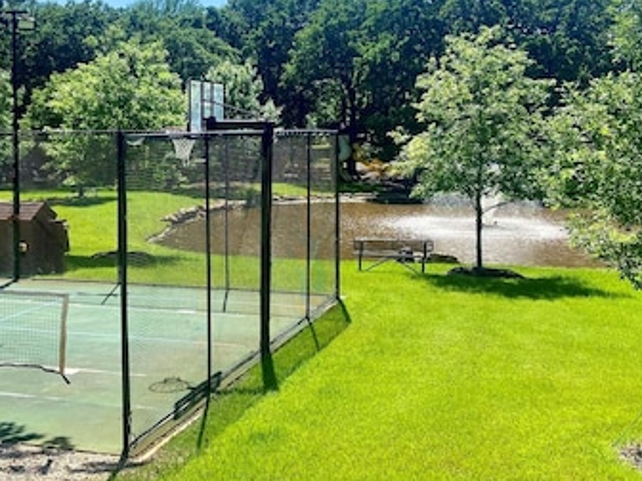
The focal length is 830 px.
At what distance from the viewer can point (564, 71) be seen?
165 feet

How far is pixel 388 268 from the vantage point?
19.3m

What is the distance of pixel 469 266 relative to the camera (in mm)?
19612

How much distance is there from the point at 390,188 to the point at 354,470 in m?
44.2

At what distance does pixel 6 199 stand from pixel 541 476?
17.9 meters

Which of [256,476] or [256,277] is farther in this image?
[256,277]

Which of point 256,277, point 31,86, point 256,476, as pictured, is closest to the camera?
point 256,476

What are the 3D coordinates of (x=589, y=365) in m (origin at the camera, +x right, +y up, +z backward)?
(3.28, -1.52, -10.51)

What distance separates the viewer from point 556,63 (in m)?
50.3

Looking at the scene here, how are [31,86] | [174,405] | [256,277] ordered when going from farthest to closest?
1. [31,86]
2. [256,277]
3. [174,405]

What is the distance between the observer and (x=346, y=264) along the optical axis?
770 inches

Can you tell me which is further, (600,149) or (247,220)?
(247,220)

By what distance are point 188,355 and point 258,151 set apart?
2.64 m

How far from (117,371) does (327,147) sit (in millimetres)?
5143

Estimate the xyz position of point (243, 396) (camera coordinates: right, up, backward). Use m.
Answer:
(-0.83, -1.65, -8.89)

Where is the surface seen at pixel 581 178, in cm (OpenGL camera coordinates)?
(225, 55, -732)

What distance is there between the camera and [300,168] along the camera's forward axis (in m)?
12.6

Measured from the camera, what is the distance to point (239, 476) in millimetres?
6637

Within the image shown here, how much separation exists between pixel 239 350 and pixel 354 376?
5.29 feet

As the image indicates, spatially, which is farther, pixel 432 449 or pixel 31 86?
pixel 31 86

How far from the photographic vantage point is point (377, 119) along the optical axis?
50.8 meters

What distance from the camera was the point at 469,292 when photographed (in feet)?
52.2

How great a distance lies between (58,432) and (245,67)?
44.1m
